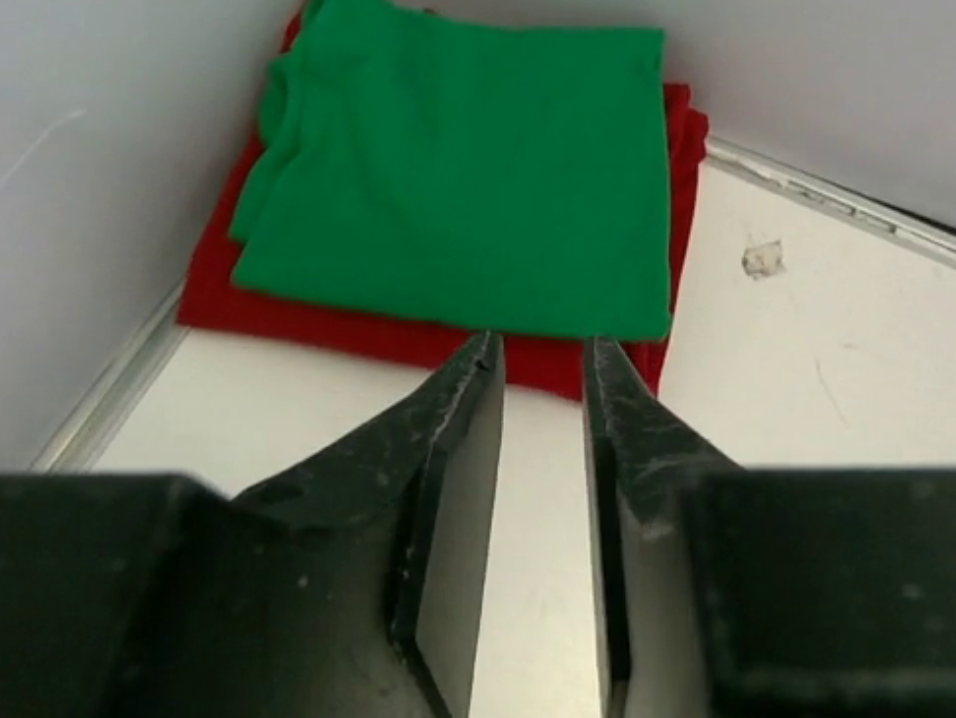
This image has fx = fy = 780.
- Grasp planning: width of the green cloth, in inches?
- 8.8 inches
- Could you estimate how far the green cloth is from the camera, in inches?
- 15.7 inches
